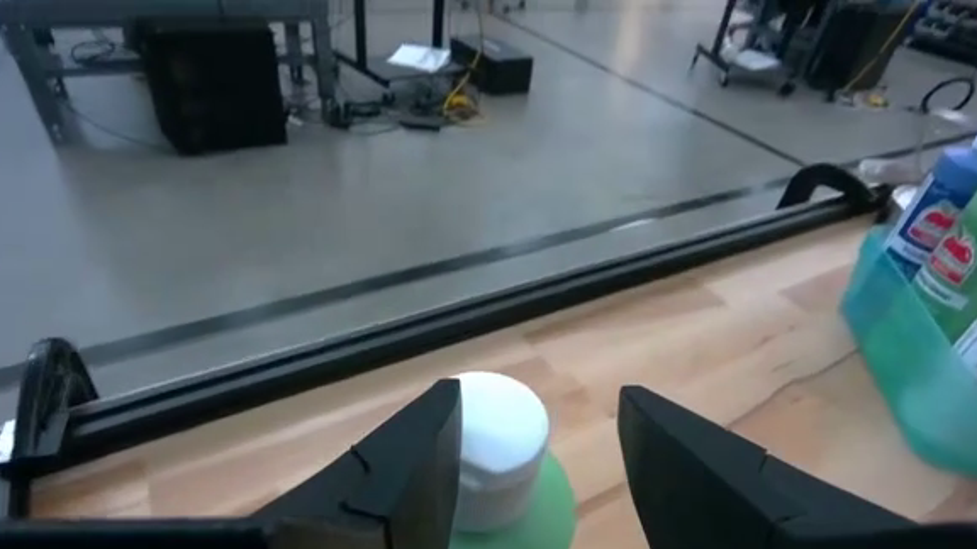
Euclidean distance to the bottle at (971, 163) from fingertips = 15in.
